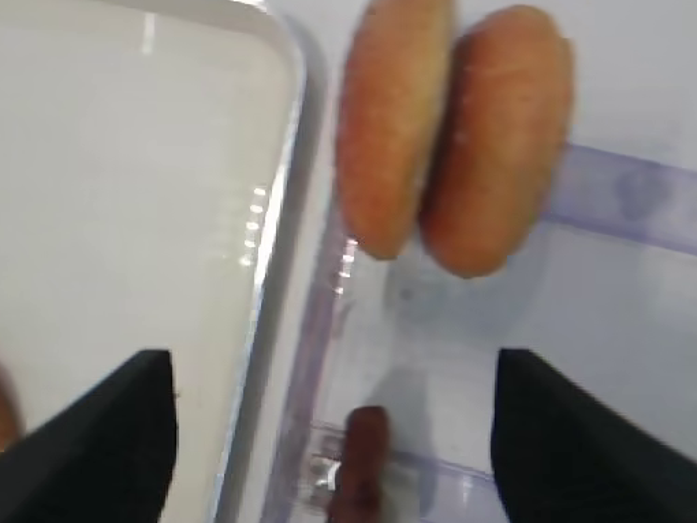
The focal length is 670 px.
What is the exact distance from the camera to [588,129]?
0.903ft

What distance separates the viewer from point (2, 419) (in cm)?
28.8

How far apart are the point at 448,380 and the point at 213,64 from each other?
6.59 inches

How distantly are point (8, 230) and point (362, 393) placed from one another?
17.0 cm

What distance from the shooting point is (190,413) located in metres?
0.29

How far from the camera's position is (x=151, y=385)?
0.10 meters

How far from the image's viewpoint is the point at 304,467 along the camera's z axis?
11.61 inches

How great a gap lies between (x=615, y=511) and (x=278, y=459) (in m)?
0.23

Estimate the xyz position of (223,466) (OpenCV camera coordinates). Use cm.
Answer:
(-5.3, 8.6, 28.1)

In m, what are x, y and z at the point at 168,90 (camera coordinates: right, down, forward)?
(-0.076, -0.072, 0.282)

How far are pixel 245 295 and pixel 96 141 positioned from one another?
0.09m

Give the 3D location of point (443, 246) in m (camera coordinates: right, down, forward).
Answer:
(0.029, -0.005, 0.206)

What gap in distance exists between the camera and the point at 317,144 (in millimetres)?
282

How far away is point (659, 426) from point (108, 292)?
0.792 feet

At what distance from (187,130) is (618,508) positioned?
0.24 m

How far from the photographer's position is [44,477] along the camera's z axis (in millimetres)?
76

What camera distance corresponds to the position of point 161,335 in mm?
292

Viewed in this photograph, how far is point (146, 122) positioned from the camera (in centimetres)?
28.3
